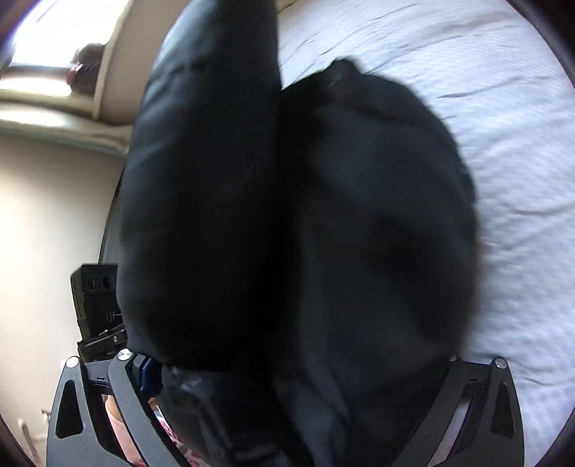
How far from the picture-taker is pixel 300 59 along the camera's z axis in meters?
0.178

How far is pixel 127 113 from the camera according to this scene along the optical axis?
76.0 cm

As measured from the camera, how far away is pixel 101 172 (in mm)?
920

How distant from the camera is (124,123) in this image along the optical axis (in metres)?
0.807

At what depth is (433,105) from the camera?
0.074 metres

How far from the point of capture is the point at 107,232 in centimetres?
90.8
